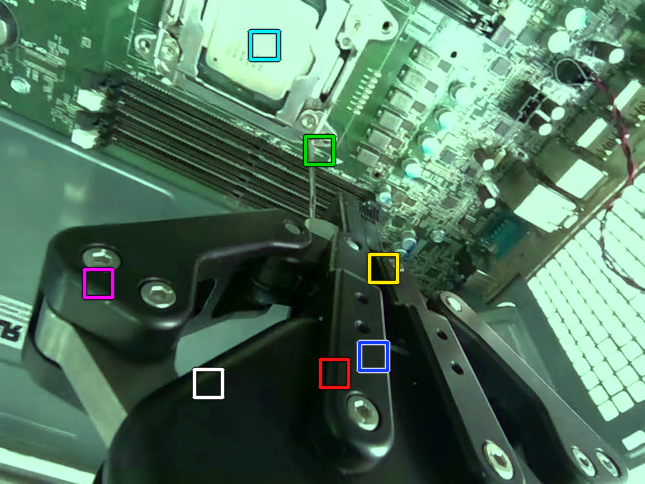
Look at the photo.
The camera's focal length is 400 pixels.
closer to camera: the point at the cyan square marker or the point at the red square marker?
The point at the red square marker.
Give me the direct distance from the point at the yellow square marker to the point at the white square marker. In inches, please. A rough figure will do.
3 inches.
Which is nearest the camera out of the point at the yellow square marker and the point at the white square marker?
The point at the white square marker.
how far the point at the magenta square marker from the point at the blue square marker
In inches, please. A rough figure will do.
2 inches.
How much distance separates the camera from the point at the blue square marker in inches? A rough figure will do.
3 inches.
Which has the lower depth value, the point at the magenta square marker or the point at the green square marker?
The point at the magenta square marker.
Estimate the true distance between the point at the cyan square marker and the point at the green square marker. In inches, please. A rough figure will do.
2 inches.
